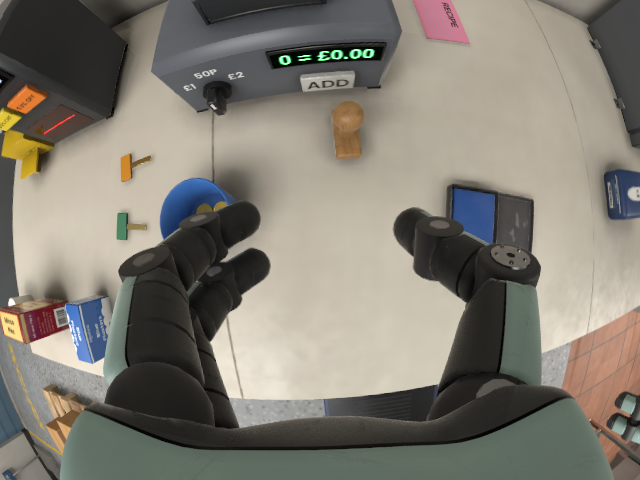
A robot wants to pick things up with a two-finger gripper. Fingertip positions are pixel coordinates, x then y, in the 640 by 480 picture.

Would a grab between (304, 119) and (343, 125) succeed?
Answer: No

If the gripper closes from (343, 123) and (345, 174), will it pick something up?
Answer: No

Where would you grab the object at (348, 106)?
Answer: [[323, 119], [371, 126]]

